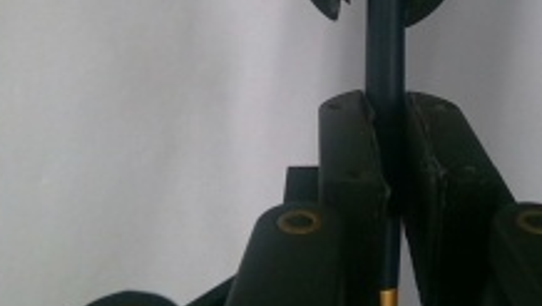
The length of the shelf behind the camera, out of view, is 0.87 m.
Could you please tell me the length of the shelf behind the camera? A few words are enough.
0.87 m
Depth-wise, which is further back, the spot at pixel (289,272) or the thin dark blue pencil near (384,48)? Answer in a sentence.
Between the thin dark blue pencil near (384,48) and the spot at pixel (289,272), the one that lies farther from the camera is the thin dark blue pencil near (384,48).
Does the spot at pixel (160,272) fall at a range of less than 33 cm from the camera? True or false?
True.
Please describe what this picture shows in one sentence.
A black gripper holds a thin, dark, pencil-like stick with a gold-coloured band near its lower end, in front of a plain pale background.
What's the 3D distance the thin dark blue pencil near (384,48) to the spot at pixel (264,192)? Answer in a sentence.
Going straight from the thin dark blue pencil near (384,48) to the spot at pixel (264,192) covers 8.8 cm.
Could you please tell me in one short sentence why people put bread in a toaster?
People toast bread to make it warm, crisp and brown.
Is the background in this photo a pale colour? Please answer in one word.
Yes
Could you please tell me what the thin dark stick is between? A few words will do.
Between the gripper's black fingers
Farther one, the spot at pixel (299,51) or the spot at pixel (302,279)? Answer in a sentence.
When the spot at pixel (299,51) and the spot at pixel (302,279) are compared by camera distance, the farther is the spot at pixel (299,51).
